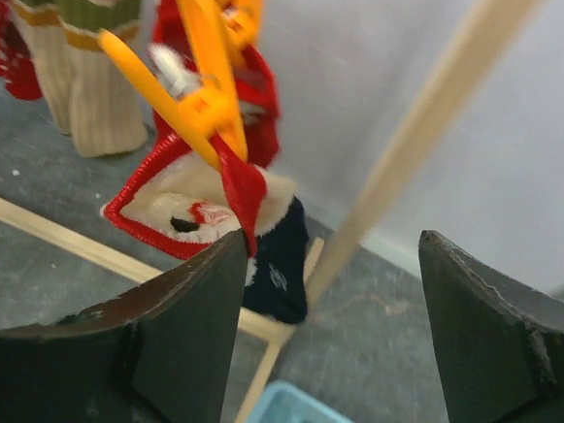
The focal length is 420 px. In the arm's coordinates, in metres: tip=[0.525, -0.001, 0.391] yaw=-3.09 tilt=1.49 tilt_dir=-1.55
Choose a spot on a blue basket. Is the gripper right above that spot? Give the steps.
Blue basket: at (292, 403)
Going straight down, the gripper lands at: (231, 395)
Offset right in the image ≈ 0.058 m
Offset up in the image ≈ -0.011 m
Image right, in the arm's axes = (cos(yaw), sin(yaw)) = (cos(-3.09), sin(-3.09)) = (-0.999, -0.052)
Image up, in the arm's axes = (-sin(yaw), cos(yaw)) = (0.052, -0.999)
Move = offset right × image right + offset up × image up = 0.058 × (-0.999, -0.052) + (-0.011) × (0.052, -0.999) = (-0.059, 0.008) m
Goal = tip + move = (0.525, -0.001) + (-0.059, 0.008) = (0.466, 0.007) m
Distance to move = √((-0.059)² + 0.008²) = 0.060 m
Lined up (within 0.02 m)? 0.060 ≥ 0.02, so no
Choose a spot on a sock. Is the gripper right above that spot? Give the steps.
Sock: at (35, 13)
Going straight down, the gripper lands at: (231, 395)
Offset right in the image ≈ -0.216 m
Offset up in the image ≈ 0.245 m
Image right, in the arm's axes = (cos(yaw), sin(yaw)) = (cos(-3.09), sin(-3.09)) = (-0.999, -0.052)
Image up, in the arm's axes = (-sin(yaw), cos(yaw)) = (0.052, -0.999)
Move = offset right × image right + offset up × image up = -0.216 × (-0.999, -0.052) + 0.245 × (0.052, -0.999) = (0.229, -0.234) m
Goal = tip + move = (0.525, -0.001) + (0.229, -0.234) = (0.754, -0.235) m
Distance to move = √(0.229² + (-0.234)²) = 0.327 m
Lined up (within 0.02 m)? 0.327 ≥ 0.02, so no
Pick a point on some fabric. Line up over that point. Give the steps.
Fabric: at (92, 98)
Going straight down, the gripper lands at: (231, 395)
Offset right in the image ≈ -0.184 m
Offset up in the image ≈ 0.242 m
Image right, in the arm's axes = (cos(yaw), sin(yaw)) = (cos(-3.09), sin(-3.09)) = (-0.999, -0.052)
Image up, in the arm's axes = (-sin(yaw), cos(yaw)) = (0.052, -0.999)
Move = offset right × image right + offset up × image up = -0.184 × (-0.999, -0.052) + 0.242 × (0.052, -0.999) = (0.196, -0.232) m
Goal = tip + move = (0.525, -0.001) + (0.196, -0.232) = (0.721, -0.233) m
Distance to move = √(0.196² + (-0.232)²) = 0.304 m
Already lined up (within 0.02 m)? 0.304 ≥ 0.02, so no
